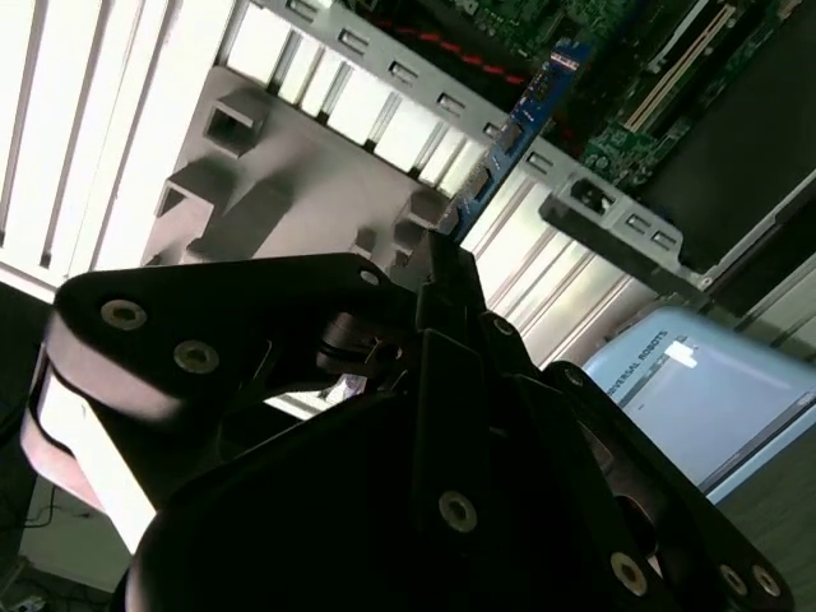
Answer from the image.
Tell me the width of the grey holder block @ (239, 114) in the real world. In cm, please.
3.8
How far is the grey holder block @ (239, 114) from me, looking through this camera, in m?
0.330
